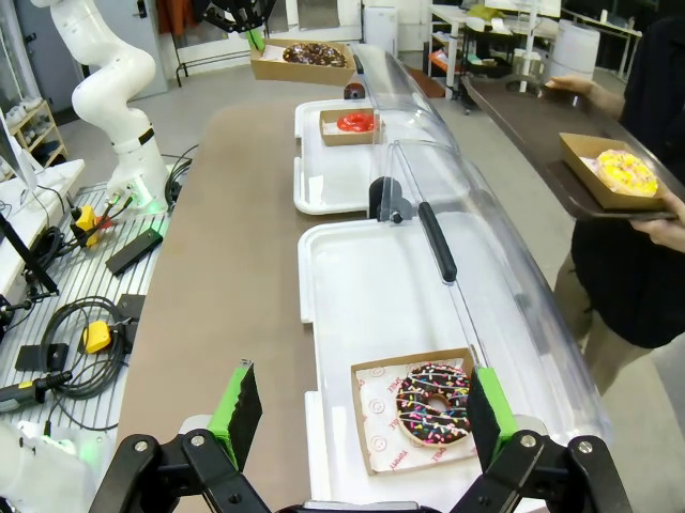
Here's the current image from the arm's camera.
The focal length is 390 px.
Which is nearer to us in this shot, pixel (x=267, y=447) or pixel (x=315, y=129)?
pixel (x=267, y=447)

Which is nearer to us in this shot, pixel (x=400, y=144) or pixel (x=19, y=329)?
pixel (x=400, y=144)

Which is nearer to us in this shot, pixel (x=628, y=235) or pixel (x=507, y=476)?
pixel (x=507, y=476)

